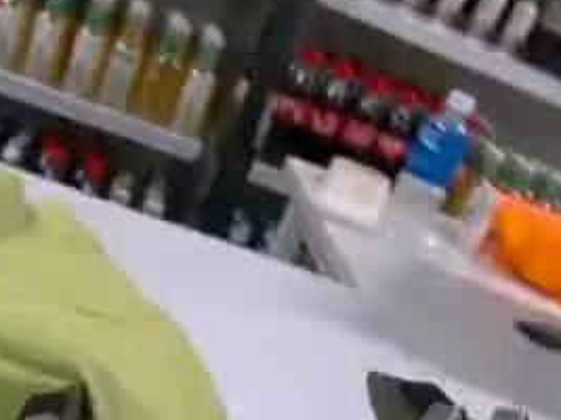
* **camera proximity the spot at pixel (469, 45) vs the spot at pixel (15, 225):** the spot at pixel (15, 225)
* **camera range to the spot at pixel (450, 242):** 1.1 metres
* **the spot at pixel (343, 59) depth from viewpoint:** 1.4 metres
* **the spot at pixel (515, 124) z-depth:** 1.8 metres
